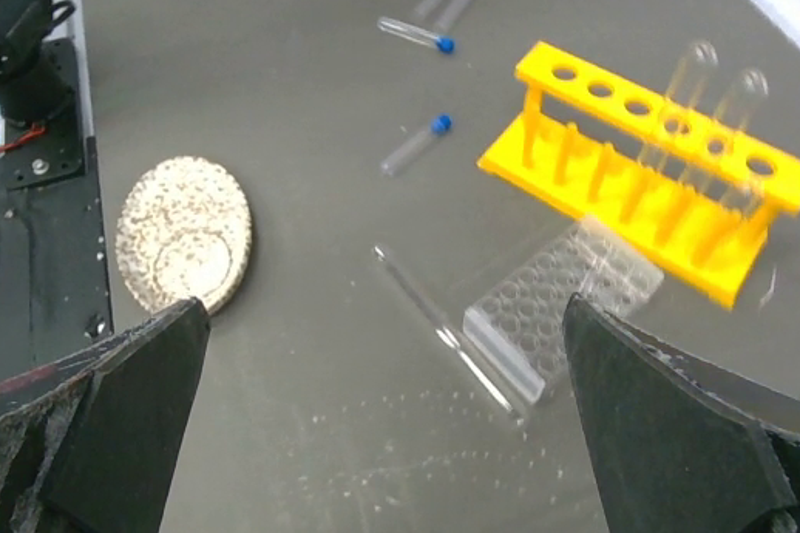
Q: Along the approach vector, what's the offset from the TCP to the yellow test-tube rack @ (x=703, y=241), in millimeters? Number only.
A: 209
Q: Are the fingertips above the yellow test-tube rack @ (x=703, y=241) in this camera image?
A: no
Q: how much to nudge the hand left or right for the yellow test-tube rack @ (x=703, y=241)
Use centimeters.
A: 23.5 right
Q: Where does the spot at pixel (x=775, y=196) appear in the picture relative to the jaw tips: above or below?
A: above
